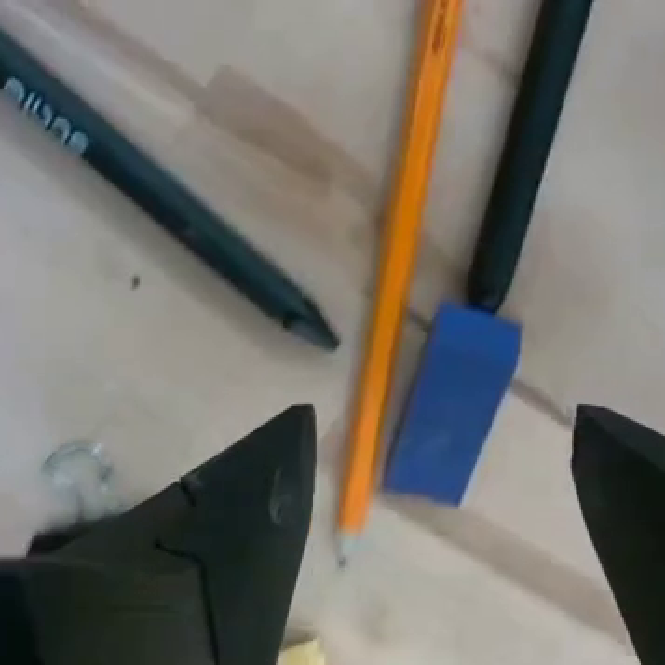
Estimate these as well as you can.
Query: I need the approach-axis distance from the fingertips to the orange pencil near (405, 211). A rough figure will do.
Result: around 4 cm
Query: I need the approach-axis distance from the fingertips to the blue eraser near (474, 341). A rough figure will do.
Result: around 4 cm
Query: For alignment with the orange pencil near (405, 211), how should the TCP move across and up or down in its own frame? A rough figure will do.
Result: left by 1 cm / up by 3 cm
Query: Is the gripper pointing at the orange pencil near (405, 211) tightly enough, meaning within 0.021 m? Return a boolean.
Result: false
